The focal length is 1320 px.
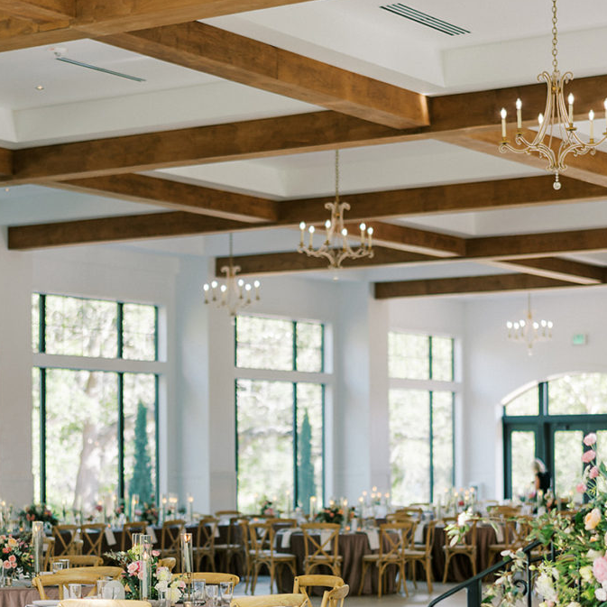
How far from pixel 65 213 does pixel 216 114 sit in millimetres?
5249

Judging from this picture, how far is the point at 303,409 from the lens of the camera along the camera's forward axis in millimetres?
20904

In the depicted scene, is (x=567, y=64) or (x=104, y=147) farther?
(x=104, y=147)

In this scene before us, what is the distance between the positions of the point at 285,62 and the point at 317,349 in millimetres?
13470

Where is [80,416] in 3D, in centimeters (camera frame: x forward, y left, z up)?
(1735, 293, -148)

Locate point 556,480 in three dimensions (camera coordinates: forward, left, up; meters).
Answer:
(23.91, -4.58, -3.19)

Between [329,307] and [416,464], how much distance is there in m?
3.86

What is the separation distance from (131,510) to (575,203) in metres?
7.10

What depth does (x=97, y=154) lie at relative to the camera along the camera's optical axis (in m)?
10.7

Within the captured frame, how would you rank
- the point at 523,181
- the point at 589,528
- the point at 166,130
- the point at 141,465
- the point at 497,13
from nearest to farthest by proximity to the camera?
the point at 589,528, the point at 497,13, the point at 166,130, the point at 523,181, the point at 141,465

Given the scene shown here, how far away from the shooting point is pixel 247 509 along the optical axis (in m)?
19.5

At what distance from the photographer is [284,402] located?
67.3ft

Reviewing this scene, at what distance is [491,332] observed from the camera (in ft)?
80.4

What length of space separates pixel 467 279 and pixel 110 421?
615cm

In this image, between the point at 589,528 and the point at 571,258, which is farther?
the point at 571,258

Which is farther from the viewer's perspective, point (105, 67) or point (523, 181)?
point (523, 181)

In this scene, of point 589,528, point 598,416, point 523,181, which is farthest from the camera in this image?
point 598,416

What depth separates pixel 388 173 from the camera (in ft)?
42.0

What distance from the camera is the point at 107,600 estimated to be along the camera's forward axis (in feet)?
23.6

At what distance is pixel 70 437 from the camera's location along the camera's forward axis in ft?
56.3

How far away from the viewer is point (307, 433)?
20.9 meters

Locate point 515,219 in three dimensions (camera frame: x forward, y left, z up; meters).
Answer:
(15.94, -2.55, 1.01)

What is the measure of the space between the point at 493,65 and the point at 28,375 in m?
8.49
